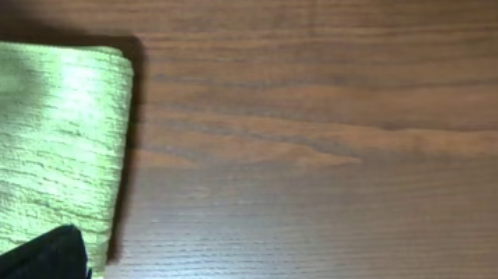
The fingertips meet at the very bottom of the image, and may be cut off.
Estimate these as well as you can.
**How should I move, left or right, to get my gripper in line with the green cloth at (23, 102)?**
The green cloth? left.

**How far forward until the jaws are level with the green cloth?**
7.4 inches from the fingertips.

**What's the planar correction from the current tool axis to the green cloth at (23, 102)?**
You'd move 7.1 inches left and 1.9 inches down.

